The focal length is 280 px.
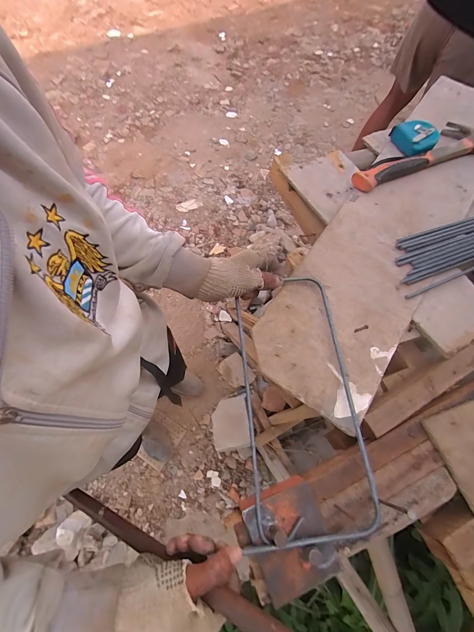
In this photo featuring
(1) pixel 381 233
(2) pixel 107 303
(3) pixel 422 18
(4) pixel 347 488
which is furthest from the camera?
(3) pixel 422 18

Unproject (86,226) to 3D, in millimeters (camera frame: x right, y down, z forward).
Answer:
(-100, -59, 188)

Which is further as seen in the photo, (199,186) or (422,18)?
(199,186)

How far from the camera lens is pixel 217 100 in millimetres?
1974

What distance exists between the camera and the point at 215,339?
142.7 cm

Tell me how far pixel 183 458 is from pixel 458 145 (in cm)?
136.0

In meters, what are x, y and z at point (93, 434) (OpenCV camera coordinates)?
(-0.119, 0.098, 0.237)

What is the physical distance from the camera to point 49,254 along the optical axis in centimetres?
16.8

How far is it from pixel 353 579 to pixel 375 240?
3.212ft

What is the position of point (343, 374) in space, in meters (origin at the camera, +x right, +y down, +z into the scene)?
(0.156, 0.086, 0.419)

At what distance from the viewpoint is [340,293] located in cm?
47.5

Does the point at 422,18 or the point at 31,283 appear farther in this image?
the point at 422,18

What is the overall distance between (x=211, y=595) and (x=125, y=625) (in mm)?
81

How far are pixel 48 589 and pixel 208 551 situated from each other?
155mm

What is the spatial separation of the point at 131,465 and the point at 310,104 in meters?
2.562

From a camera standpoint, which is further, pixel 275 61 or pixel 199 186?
pixel 275 61

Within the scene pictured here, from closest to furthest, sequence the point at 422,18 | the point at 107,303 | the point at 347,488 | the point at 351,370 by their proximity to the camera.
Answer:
the point at 107,303 < the point at 347,488 < the point at 351,370 < the point at 422,18

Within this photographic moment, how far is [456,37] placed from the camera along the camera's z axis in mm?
1014

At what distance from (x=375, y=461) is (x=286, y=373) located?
163mm

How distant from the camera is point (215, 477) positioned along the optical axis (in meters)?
1.195

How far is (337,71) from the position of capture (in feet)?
7.209

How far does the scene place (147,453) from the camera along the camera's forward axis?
1240 millimetres

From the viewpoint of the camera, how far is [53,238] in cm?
16.8
